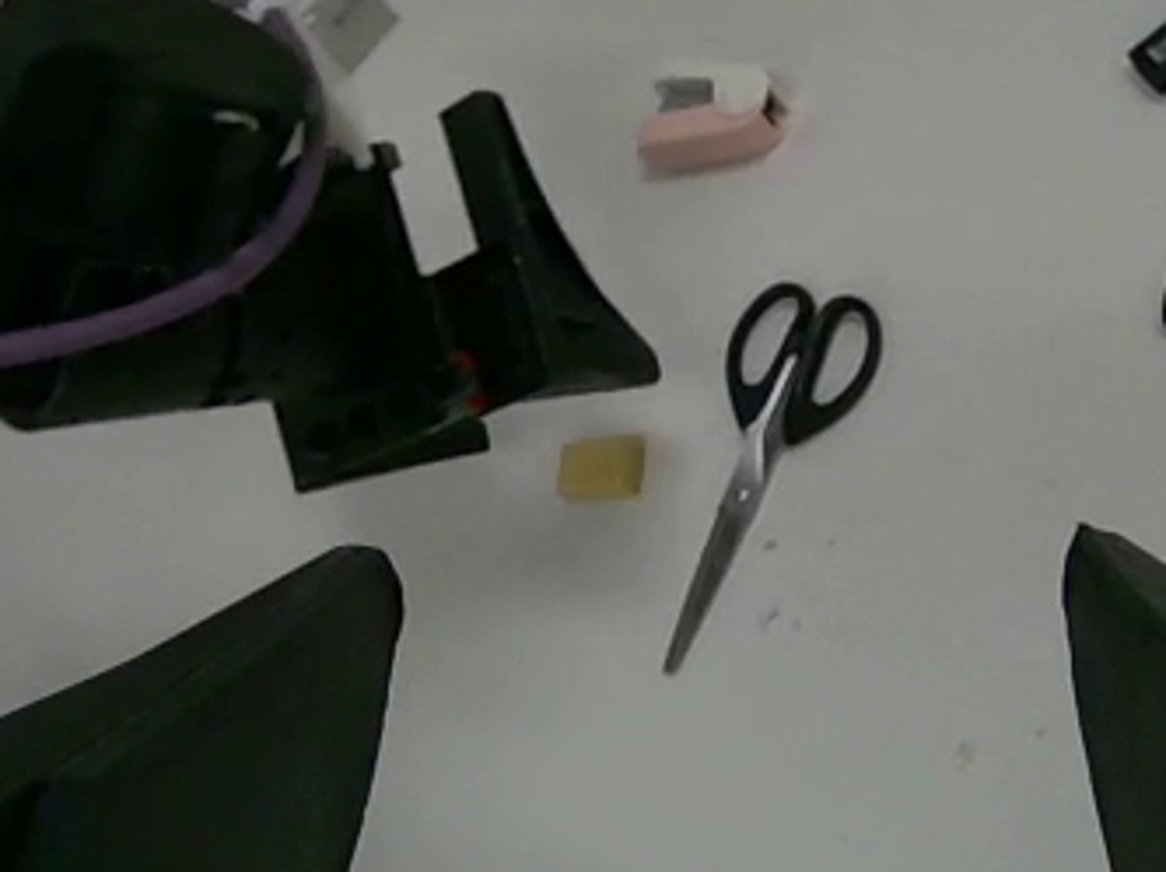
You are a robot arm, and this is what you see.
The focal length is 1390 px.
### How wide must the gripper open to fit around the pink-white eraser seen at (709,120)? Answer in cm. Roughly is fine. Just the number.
4

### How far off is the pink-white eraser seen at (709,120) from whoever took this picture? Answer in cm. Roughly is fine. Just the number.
58

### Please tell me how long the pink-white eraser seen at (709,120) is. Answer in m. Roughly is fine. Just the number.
0.06

